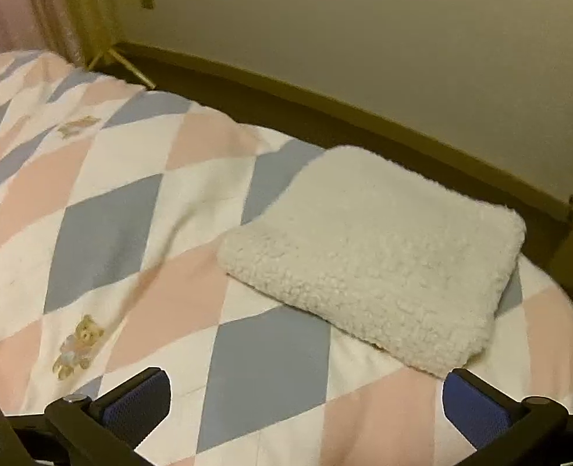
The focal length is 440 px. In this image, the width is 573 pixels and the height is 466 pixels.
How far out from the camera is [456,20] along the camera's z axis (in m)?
1.07

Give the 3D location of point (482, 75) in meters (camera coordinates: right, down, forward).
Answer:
(0.569, -0.477, 1.143)

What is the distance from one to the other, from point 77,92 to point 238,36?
1.01m

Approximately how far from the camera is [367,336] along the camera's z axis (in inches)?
16.20

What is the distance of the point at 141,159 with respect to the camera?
0.56m

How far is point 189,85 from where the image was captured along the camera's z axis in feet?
5.81

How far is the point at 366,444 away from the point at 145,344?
249 millimetres

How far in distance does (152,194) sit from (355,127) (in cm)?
115.5

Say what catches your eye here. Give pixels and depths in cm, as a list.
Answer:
- white fleece garment (377, 258): 40.4 cm

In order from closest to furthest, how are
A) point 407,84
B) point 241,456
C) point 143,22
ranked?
point 241,456, point 407,84, point 143,22

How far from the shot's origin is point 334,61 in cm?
143.4

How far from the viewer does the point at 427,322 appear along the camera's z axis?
0.37m

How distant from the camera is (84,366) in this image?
1.399 ft

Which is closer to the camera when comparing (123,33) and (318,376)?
(318,376)

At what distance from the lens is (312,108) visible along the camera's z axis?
5.335ft

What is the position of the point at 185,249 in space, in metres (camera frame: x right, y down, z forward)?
(-0.121, 0.019, 0.517)

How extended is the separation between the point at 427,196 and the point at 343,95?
3.727 feet

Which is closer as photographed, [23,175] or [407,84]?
[23,175]
